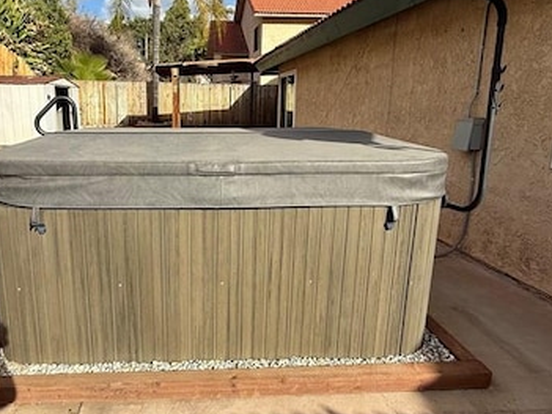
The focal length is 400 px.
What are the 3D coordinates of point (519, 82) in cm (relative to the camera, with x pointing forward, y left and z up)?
(336, -178, 95)

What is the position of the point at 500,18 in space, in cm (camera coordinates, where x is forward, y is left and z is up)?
(236, -117, 102)

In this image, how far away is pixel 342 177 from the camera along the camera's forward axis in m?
1.89

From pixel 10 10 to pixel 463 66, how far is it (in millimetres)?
17637

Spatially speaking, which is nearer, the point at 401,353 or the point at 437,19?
the point at 401,353

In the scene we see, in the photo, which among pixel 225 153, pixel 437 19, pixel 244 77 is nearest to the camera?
pixel 225 153

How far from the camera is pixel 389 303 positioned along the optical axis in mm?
2160

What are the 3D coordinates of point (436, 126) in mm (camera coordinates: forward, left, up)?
(4272, -1523, 807)

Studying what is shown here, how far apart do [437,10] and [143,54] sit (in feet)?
104

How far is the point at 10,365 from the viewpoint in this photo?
6.17 ft

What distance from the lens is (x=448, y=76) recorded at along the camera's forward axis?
13.3 feet

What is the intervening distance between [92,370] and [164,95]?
41.0 ft

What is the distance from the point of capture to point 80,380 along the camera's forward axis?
182cm

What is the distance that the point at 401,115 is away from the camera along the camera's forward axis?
4806 millimetres

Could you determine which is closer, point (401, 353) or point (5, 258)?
point (5, 258)

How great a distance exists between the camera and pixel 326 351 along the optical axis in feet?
7.08

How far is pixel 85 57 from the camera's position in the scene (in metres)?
13.8

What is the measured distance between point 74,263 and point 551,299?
3.17 m

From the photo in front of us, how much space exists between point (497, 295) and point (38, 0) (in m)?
22.2

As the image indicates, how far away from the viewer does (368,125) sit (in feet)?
18.3

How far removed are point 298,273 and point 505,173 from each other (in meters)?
2.36

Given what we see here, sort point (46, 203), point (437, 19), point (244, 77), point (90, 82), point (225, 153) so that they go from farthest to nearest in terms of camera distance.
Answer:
point (244, 77), point (90, 82), point (437, 19), point (225, 153), point (46, 203)
